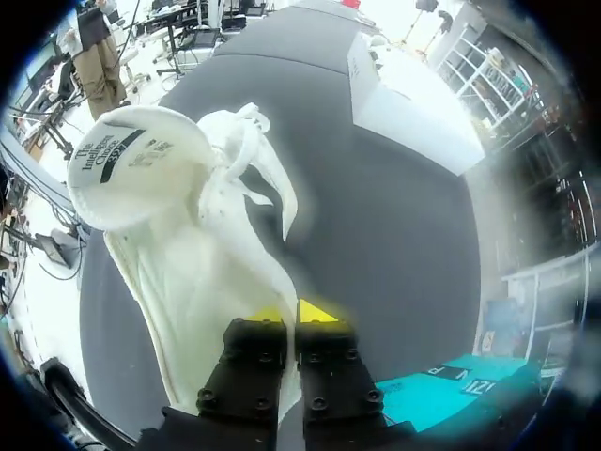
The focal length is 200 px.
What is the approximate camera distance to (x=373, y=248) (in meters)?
0.240

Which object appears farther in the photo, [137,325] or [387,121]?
[387,121]

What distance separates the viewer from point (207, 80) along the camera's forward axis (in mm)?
291

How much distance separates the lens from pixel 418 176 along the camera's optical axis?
297 mm

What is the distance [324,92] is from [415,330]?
441 mm

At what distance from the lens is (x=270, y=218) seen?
0.229 m

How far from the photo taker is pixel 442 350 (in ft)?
0.699

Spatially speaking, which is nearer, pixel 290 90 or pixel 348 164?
pixel 348 164

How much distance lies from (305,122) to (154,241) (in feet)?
0.878

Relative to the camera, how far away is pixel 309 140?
27.3 centimetres

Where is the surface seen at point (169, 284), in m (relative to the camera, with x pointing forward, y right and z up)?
(0.153, -0.115, -0.052)

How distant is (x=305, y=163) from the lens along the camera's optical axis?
0.259 meters

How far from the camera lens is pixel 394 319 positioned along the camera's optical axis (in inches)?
8.57

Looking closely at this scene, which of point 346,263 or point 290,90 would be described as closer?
point 346,263

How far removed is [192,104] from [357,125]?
0.292 m

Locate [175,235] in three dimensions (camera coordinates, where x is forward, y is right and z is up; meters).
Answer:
(0.154, -0.106, -0.007)

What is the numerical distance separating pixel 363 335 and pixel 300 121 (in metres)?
0.319
